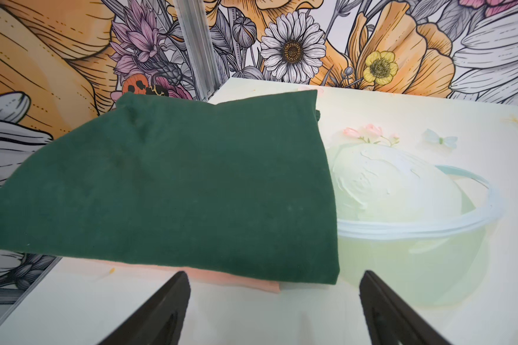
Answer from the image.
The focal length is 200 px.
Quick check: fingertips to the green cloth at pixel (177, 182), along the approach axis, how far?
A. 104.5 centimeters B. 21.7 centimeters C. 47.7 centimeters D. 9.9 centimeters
D.
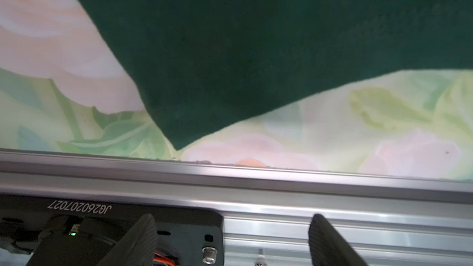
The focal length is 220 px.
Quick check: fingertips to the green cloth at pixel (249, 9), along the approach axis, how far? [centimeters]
1.9 centimeters
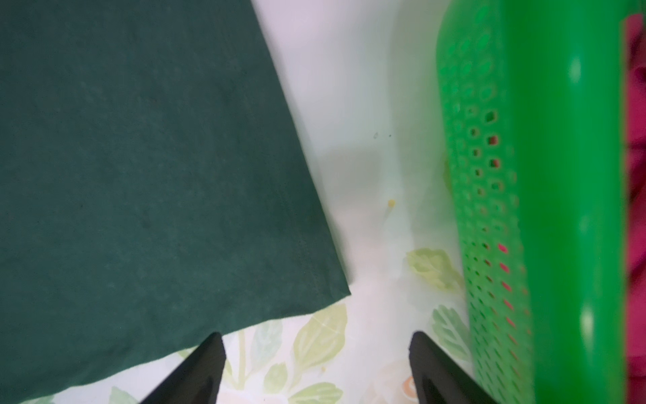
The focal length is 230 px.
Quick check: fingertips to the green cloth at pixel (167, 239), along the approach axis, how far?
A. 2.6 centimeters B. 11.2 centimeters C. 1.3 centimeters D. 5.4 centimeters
D.
